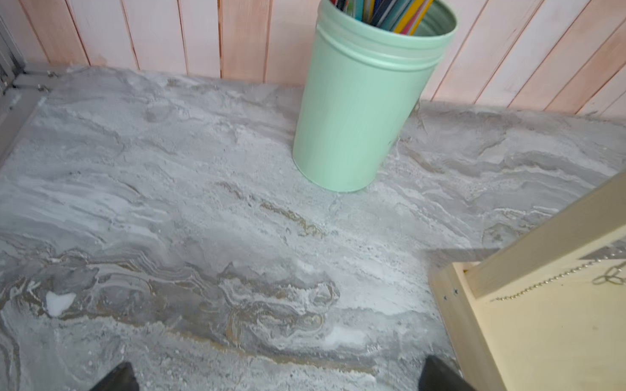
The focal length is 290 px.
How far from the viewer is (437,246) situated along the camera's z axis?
310mm

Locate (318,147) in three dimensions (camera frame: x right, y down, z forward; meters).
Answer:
(0.003, -0.044, 0.290)

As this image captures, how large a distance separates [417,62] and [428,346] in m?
0.208

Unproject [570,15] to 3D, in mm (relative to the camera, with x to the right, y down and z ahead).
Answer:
(330, -218, 429)

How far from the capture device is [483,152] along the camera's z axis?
416 millimetres

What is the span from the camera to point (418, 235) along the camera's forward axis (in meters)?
0.312

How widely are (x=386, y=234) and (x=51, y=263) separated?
30.4 cm

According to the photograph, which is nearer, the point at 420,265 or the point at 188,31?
the point at 420,265

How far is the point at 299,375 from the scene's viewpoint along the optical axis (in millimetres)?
210

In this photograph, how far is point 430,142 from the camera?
1.333 feet

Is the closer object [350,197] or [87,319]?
[87,319]

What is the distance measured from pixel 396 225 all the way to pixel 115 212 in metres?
0.279

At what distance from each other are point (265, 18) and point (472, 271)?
34.4 centimetres

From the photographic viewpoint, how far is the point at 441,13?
247 mm

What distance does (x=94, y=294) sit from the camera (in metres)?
0.204

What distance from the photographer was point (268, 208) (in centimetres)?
28.9

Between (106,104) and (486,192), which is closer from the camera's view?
(106,104)

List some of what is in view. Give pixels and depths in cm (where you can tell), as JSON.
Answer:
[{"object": "necklace", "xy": [540, 285]}, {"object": "mint-green pen cup", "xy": [363, 102], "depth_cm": 23.9}]
